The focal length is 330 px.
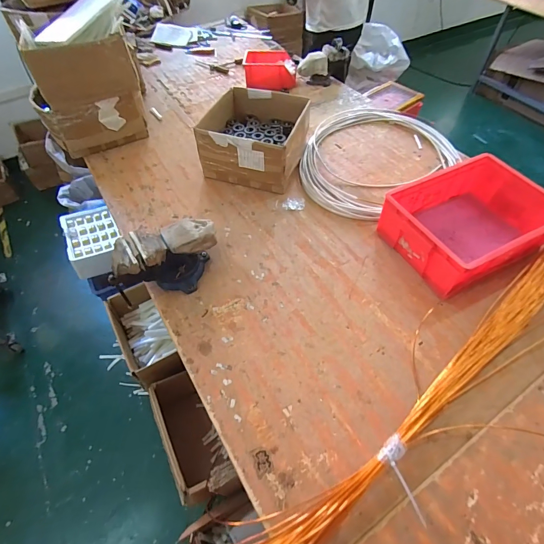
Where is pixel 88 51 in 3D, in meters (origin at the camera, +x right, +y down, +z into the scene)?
(-0.584, -0.703, 1.066)

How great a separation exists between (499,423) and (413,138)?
109.9cm

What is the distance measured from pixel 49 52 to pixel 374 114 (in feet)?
3.974

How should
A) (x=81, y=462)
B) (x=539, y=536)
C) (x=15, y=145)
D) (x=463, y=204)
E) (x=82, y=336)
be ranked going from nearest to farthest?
(x=539, y=536) < (x=463, y=204) < (x=81, y=462) < (x=82, y=336) < (x=15, y=145)

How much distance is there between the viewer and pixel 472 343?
0.793m

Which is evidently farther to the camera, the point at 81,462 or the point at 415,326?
the point at 81,462

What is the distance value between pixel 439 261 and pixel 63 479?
153.3 centimetres

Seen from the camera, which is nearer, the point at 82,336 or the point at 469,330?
the point at 469,330

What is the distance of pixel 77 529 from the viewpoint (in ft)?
3.922

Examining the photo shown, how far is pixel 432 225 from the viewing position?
1.038 m

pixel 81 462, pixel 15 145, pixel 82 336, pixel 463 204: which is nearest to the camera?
pixel 463 204

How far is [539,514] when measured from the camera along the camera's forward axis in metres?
0.614

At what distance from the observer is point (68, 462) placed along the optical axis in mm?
1307

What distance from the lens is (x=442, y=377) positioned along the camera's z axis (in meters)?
0.743

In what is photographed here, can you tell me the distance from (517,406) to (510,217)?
598mm

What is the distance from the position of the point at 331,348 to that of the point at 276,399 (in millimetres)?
179

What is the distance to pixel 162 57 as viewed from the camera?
1.842m

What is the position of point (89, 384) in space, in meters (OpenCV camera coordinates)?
(-0.799, 0.492, 1.466)

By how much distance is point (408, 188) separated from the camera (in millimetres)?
966

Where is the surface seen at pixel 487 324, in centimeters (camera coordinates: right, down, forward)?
(53.4, 13.0, 82.9)

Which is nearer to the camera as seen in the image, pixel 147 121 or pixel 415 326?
pixel 415 326

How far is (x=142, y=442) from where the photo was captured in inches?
52.21

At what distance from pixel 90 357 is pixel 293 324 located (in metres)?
1.129
